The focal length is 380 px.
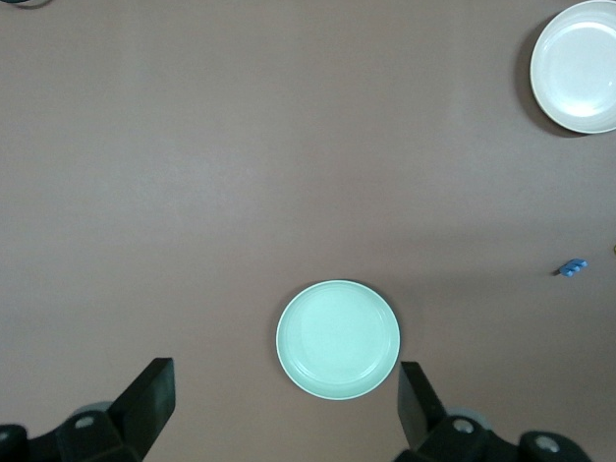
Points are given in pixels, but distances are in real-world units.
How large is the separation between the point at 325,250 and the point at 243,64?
327 mm

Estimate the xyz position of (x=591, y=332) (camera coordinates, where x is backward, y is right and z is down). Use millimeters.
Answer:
(-634, 482, 173)

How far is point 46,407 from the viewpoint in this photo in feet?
2.126

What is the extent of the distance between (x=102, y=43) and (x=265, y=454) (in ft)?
2.409

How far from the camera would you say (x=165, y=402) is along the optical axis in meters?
0.142

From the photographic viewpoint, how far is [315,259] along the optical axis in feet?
2.066

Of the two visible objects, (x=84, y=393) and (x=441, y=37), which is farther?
(x=84, y=393)

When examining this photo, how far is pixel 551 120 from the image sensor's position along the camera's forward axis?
0.613 meters

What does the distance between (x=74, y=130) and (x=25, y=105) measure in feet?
0.284

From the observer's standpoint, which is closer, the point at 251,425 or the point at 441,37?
the point at 441,37

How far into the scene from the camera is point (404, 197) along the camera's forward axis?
0.623 metres

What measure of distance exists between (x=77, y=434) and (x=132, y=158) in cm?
59.5

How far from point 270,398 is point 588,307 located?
1.837ft

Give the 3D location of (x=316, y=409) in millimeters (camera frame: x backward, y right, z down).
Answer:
(-646, 15, 306)

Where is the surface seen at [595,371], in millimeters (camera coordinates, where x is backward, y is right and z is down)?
(-638, 492, 240)

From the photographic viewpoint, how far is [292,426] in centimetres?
64.8

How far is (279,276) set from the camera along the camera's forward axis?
632mm

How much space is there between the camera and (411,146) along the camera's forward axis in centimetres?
61.8

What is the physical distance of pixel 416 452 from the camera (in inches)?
3.42

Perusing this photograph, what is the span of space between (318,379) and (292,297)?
0.146 meters
